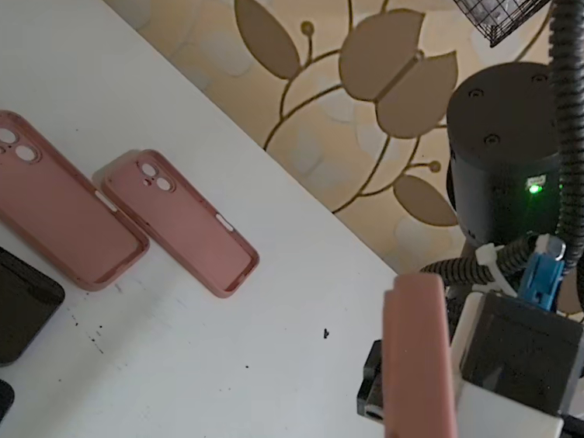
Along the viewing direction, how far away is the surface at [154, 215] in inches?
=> 21.2 inches
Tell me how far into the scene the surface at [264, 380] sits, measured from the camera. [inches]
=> 19.9 inches
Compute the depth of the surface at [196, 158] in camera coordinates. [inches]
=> 24.5 inches
